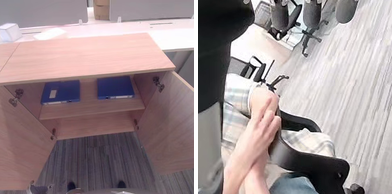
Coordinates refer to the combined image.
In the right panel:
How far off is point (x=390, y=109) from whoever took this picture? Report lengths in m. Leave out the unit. 1.36
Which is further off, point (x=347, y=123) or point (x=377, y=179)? point (x=347, y=123)
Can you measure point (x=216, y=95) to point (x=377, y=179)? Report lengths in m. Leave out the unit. 1.27
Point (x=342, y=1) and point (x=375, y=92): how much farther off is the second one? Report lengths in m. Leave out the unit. 1.37
